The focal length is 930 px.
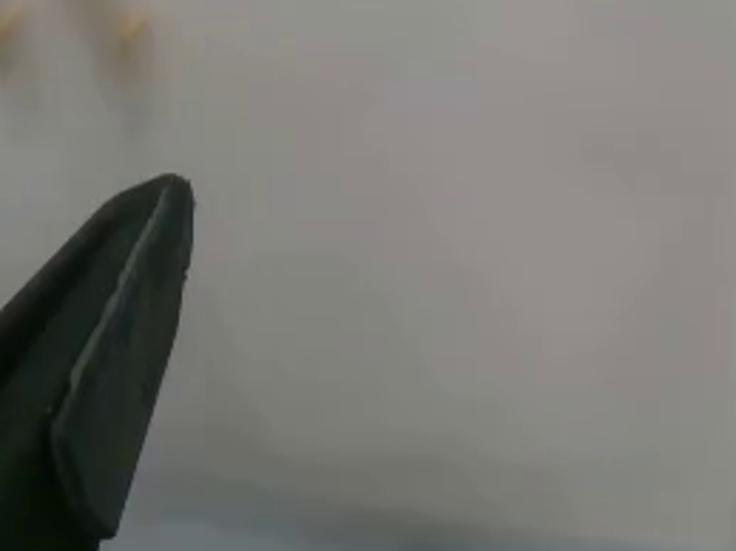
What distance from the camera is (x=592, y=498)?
773 millimetres

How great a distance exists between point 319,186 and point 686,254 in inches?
9.22

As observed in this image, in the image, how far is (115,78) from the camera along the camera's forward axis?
58.1 cm

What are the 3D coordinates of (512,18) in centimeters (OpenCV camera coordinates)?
(7.6, -13.5, 47.7)

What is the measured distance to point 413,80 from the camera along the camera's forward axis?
523mm

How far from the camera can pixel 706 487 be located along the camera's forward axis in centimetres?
71.8

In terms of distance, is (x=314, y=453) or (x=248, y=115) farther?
(x=314, y=453)

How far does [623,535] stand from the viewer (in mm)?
803

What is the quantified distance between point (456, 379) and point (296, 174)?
8.34 inches

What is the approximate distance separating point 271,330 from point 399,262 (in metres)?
0.141

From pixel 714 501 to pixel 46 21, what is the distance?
59.4cm

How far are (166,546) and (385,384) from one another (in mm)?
326

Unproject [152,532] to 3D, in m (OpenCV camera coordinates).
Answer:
(-0.204, 0.247, 0.938)

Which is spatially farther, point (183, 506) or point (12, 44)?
point (183, 506)

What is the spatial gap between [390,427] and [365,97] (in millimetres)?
338

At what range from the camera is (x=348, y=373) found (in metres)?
0.743

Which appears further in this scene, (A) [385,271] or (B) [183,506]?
(B) [183,506]

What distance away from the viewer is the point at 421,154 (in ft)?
1.832

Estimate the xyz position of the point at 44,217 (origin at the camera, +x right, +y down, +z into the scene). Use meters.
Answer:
(-0.229, -0.043, 0.694)

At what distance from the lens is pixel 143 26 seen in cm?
54.7

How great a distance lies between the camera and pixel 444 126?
0.540m
